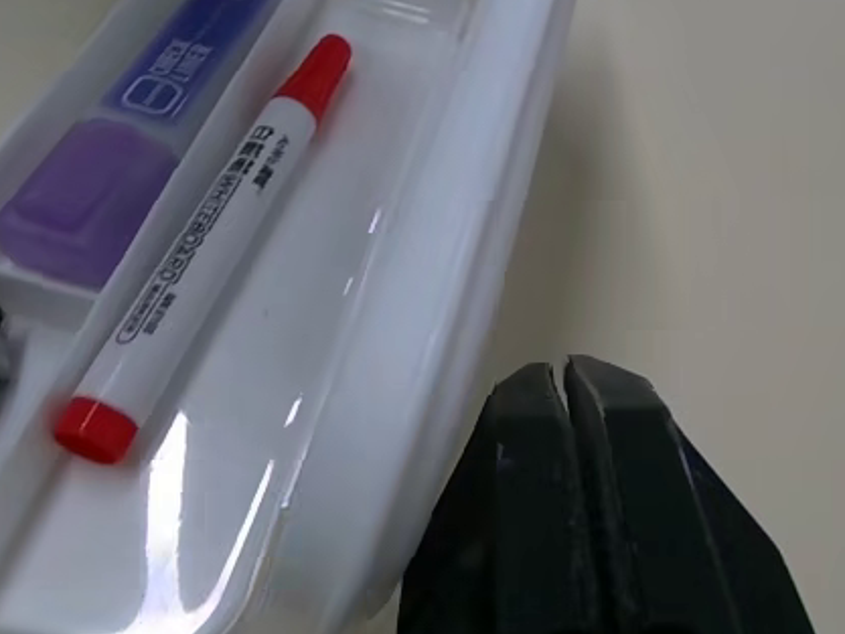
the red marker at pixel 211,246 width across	1.4cm.
